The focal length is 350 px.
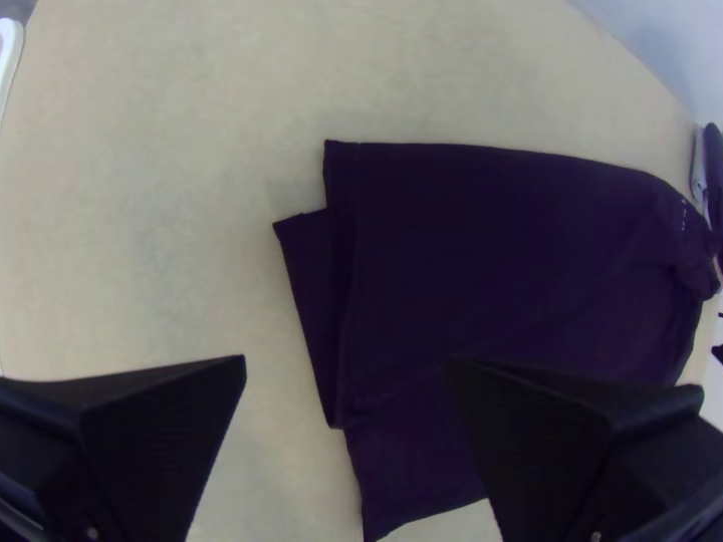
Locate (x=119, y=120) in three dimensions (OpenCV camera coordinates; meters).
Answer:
(-0.157, -0.101, 0.172)

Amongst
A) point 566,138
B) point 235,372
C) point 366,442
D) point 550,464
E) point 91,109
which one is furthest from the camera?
point 566,138

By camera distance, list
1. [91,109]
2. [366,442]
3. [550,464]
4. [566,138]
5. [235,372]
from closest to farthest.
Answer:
[550,464] → [235,372] → [91,109] → [366,442] → [566,138]

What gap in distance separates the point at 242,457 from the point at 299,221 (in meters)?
0.175

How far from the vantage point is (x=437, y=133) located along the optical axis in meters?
0.233

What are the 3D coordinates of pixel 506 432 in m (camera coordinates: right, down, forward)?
(0.036, 0.040, 0.074)

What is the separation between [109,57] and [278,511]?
0.375 m

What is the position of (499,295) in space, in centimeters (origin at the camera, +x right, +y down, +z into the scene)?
(10.7, 1.9, 25.3)

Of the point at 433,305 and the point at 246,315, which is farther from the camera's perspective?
the point at 433,305

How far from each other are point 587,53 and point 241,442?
517mm

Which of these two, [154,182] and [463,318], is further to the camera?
[463,318]

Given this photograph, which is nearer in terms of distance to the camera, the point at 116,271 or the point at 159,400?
the point at 159,400

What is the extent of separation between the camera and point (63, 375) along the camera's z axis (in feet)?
0.569

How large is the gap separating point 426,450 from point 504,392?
21.1 centimetres

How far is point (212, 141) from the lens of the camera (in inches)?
7.58

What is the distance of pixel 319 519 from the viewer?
0.241 m

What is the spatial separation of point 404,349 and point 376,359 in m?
0.021

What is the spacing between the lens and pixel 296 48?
199 mm

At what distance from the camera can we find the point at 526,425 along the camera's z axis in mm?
66

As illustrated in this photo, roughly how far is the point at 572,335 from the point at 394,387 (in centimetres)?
19.5

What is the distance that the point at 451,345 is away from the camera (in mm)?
246

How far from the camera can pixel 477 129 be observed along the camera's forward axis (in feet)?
0.795

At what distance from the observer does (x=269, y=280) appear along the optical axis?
0.695ft
